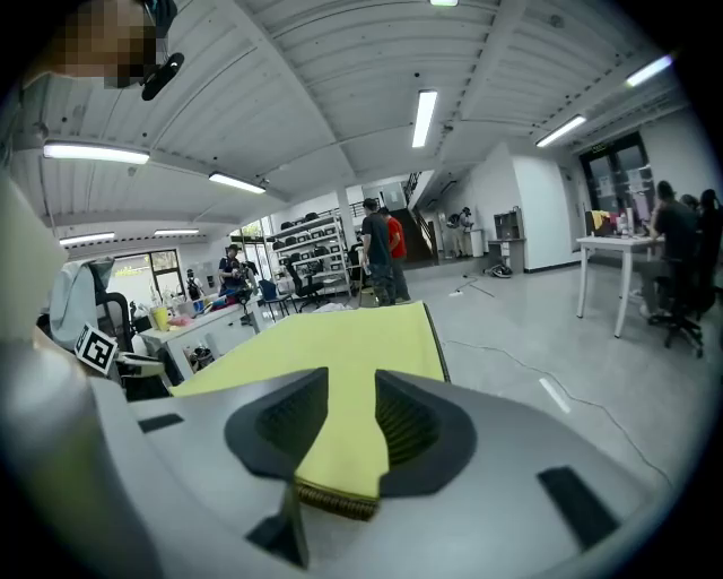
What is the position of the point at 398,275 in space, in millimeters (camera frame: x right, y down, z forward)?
(680, -202, 2499)

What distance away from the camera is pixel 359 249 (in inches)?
107.60

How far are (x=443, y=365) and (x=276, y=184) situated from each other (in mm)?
4243

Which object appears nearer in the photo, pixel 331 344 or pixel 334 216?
pixel 331 344

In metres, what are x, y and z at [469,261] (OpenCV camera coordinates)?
(2.720, -0.631, 3.498)

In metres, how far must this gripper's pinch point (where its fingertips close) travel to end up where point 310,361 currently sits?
0.34

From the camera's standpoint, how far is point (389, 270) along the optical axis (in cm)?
210.2

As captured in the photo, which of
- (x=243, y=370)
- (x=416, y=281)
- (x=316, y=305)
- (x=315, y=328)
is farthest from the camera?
(x=416, y=281)

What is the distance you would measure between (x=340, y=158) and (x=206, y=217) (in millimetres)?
3550

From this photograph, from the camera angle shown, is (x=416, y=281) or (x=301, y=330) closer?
(x=301, y=330)

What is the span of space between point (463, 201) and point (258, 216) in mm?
6080

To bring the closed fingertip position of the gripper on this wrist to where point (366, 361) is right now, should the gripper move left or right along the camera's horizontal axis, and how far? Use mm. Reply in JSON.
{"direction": "right", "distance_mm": 38}

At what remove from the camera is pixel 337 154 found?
261.8 cm

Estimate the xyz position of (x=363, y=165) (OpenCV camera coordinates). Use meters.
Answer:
(0.225, -2.686, 3.237)

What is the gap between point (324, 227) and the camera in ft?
12.30

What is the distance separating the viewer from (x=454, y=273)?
362.0 centimetres

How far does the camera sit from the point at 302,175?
10.329ft

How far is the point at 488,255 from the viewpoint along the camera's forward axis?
10.935 feet

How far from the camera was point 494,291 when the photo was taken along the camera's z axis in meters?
2.16

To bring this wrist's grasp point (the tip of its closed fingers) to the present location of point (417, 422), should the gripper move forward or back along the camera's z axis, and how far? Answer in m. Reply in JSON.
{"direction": "back", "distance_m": 0.046}

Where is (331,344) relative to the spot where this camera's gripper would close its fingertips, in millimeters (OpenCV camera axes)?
(-55, 108, 371)

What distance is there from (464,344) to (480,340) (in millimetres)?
152

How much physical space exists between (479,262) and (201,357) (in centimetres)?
537.9

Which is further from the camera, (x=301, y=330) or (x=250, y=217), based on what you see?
(x=250, y=217)

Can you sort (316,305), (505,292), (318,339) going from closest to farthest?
(318,339) < (505,292) < (316,305)

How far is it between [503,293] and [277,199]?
4879 millimetres

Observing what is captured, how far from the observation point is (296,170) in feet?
9.39
